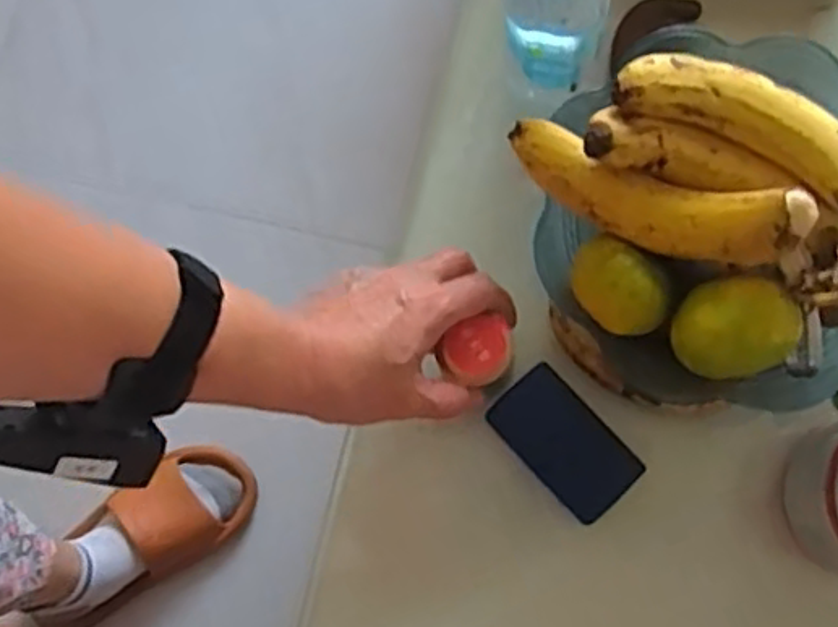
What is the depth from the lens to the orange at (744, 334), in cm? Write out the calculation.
Opposite edges: (670, 325), (803, 325)
Physical span parallel to the image plane ≈ 7.2 cm
Span in pixels = 803 - 670 = 133 px
Focal length ≈ 900 px
Distance = focal length * physical span / span in pixels = 900 * 7.2 / 133 = 48.7 cm
